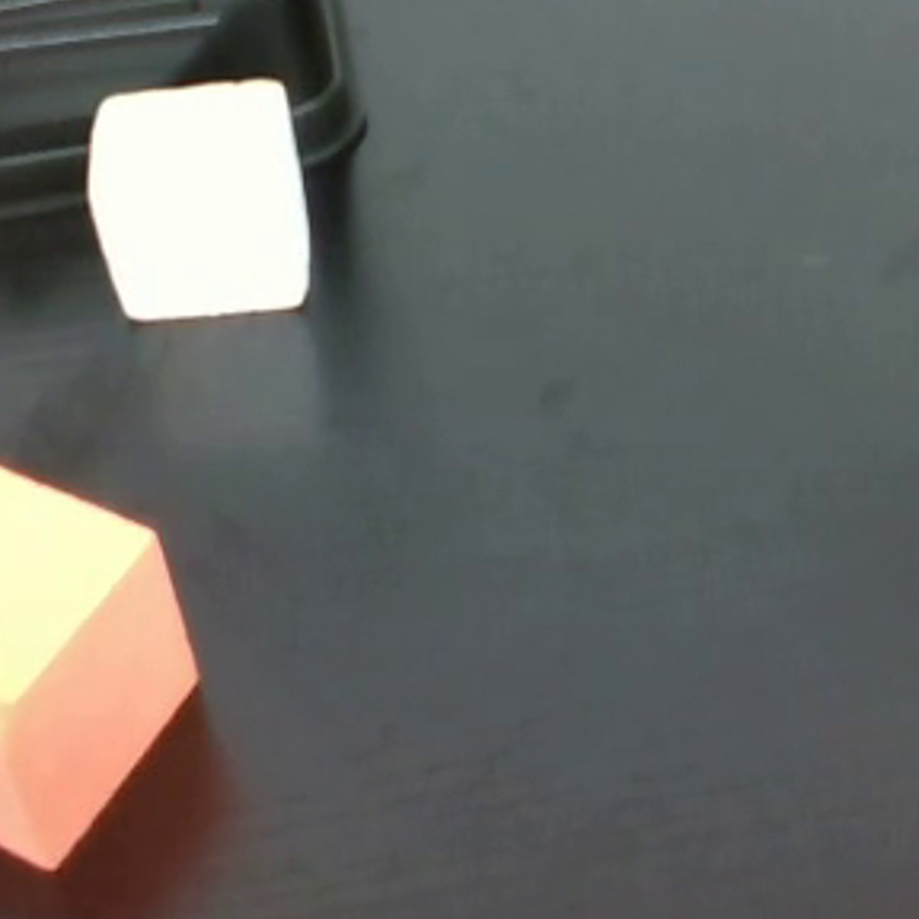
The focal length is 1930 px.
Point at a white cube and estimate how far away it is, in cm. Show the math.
Location: (196, 193)
Opposite edges: (187, 86), (209, 318)
Apparent size = √((209 - 187)² + (318 - 86)²) = 233 px
Physical size ≈ 4.4 cm
Depth = focal length × physical size / apparent size = 1930 × 4.4 / 233 = 36.4 cm
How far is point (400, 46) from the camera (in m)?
0.43
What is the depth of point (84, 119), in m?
0.40
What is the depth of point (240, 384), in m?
0.35
